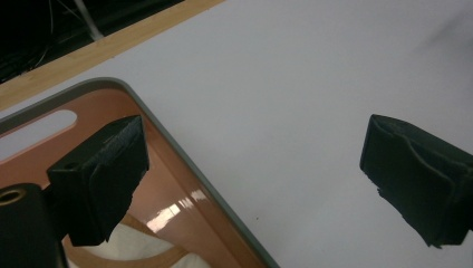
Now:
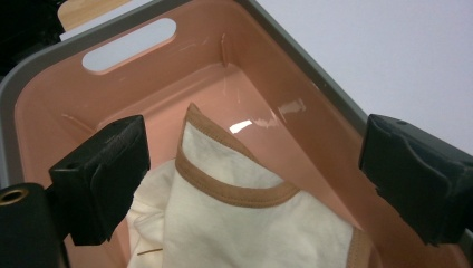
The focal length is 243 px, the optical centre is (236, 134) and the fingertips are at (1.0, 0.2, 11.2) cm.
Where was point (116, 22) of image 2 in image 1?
[17, 115]
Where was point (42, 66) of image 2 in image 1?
out of view
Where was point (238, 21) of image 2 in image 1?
[132, 108]
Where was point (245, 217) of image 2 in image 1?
out of view
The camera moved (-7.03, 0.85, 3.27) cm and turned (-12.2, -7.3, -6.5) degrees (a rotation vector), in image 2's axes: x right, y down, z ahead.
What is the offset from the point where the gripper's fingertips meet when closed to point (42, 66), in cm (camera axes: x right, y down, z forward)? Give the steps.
Match in image 1: out of view, so can't triangulate
Estimated depth ≈ 18.3 cm
Right of the camera ≈ -14.8 cm
Down from the camera ≈ -5.2 cm
Offset = (right, down, depth) - fingertips = (-14.8, -5.2, 18.3) - (1.0, 0.2, 11.2) = (-15.8, -5.4, 7.1) cm
Would the fingertips close on that exact spot? no
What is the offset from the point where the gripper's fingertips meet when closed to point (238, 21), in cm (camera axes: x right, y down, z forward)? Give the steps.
Match in image 1: (132, 108)
Lens distortion: small
With the camera's turn undone = (132, 108) rotated by (12.2, 7.3, 6.5) degrees = (169, 46)
Parallax in x = 169 - 238 = -69 px
Pixels from centre = 169 - 236 = -67 px
Depth = (focal length · move right - pixels from centre · move ahead) / parallax = (243 · (-7.03) - (-67) · 3.27) / (-69) = (-1708.29 - (-219.09)) / (-69) = -1489.2 / (-69) = 21.6 cm
Right of the camera = (x - centre x) · depth / focal length = (238 - 236) · 21.6 / 243 = 0.2 cm
Down from the camera = (y - centre y) · depth / focal length = (21 - 134) · 21.6 / 243 = -10.0 cm
Offset = (right, down, depth) - fingertips = (0.2, -10.0, 21.6) - (1.0, 0.2, 11.2) = (-0.8, -10.2, 10.4) cm
Would the fingertips close on that exact spot? no
